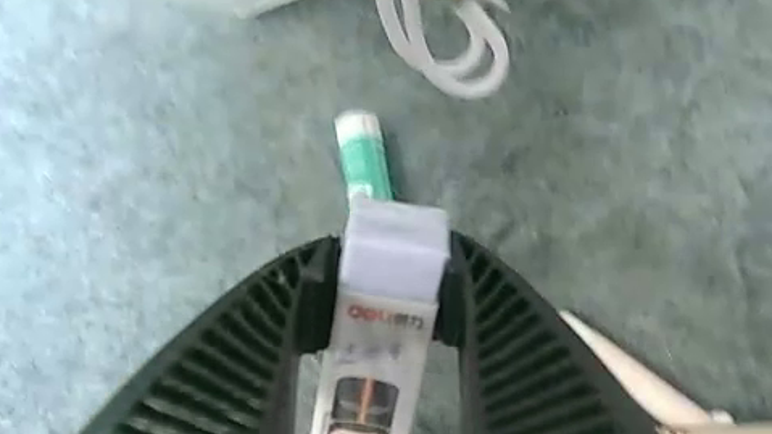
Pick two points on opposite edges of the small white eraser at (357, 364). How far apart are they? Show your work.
Real size ≈ 1.8 cm
Endpoints: (322, 358), (422, 376)
Apparent size = sqrt((422 - 322)^2 + (376 - 358)^2) = 102 px
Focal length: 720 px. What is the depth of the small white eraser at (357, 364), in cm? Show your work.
Depth = focal length * real size / apparent size = 720 * 1.8 / 102 = 12.7 cm
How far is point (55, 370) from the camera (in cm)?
33.8
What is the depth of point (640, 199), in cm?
29.1
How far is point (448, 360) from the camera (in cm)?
28.6
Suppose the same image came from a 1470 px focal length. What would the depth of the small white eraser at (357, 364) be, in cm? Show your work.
Depth = focal length * real size / apparent size = 1470 * 1.8 / 102 = 25.9 cm
